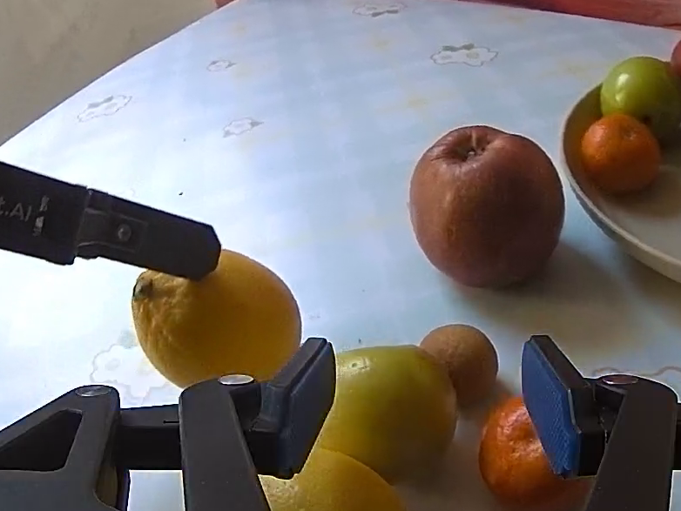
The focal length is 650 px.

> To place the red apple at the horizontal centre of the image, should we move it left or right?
left
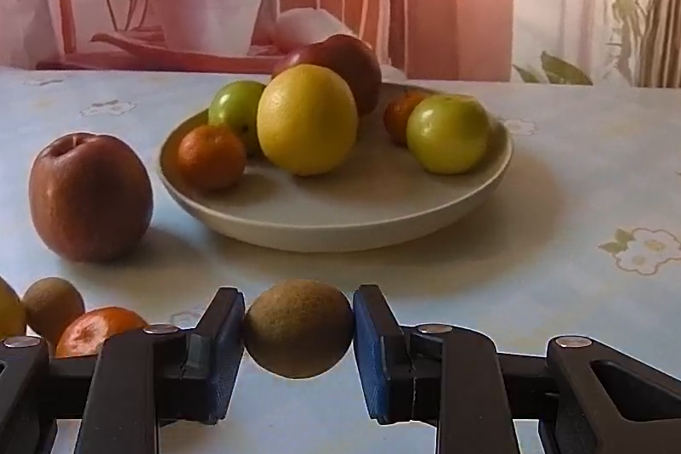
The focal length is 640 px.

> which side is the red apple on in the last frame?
left
